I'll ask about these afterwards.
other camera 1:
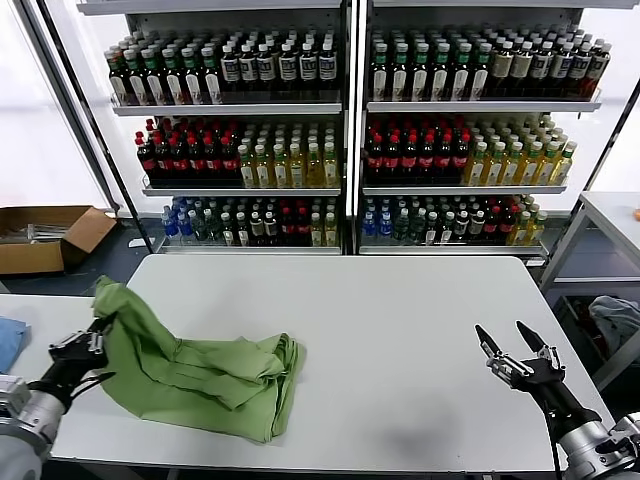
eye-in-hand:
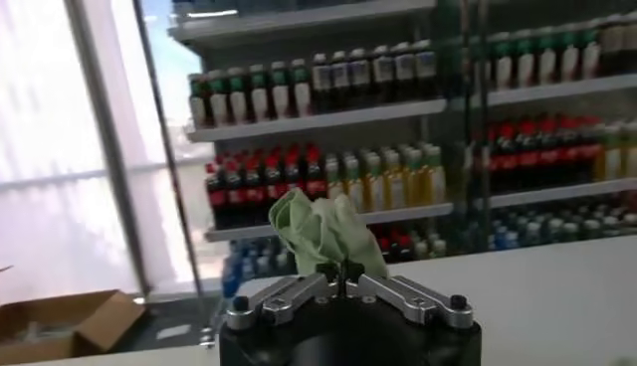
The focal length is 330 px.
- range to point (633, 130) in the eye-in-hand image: 113.0 cm
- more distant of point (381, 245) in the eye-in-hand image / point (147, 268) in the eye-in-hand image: point (147, 268) in the eye-in-hand image
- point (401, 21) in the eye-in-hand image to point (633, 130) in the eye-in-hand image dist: 89.3 cm
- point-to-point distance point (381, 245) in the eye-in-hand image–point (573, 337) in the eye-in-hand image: 77.6 cm
